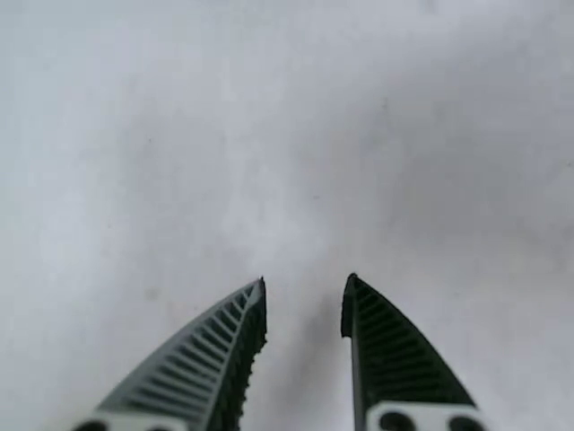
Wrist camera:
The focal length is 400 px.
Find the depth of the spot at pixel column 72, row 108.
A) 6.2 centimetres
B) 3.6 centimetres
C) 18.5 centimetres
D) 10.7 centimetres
C
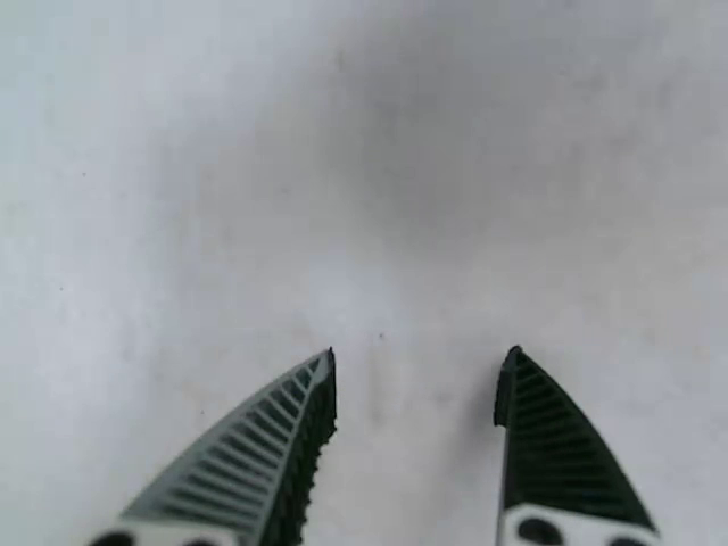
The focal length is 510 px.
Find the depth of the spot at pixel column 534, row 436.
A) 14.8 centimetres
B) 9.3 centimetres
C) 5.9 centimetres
B
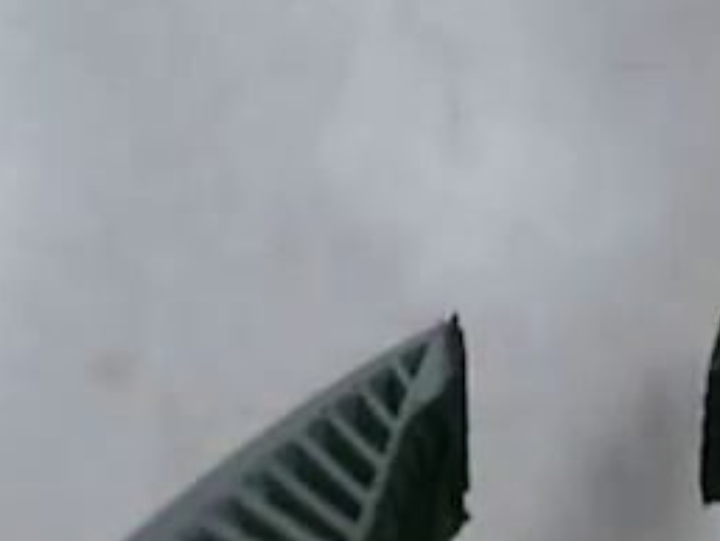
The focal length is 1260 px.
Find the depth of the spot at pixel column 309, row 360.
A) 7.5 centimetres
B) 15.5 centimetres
B
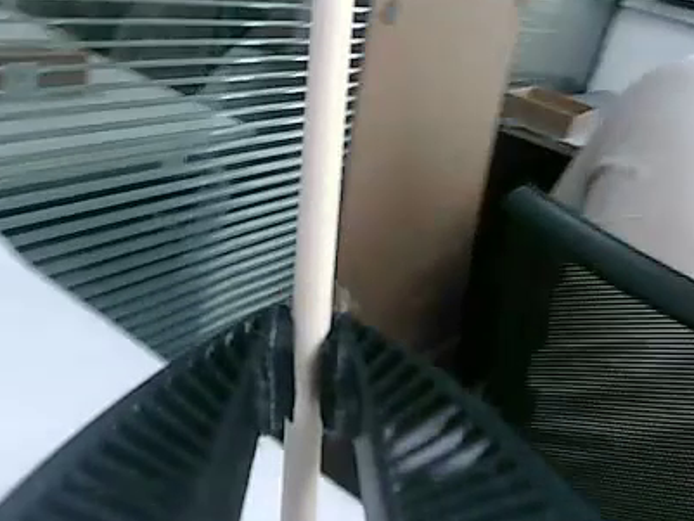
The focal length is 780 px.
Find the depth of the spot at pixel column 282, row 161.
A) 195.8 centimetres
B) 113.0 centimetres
B
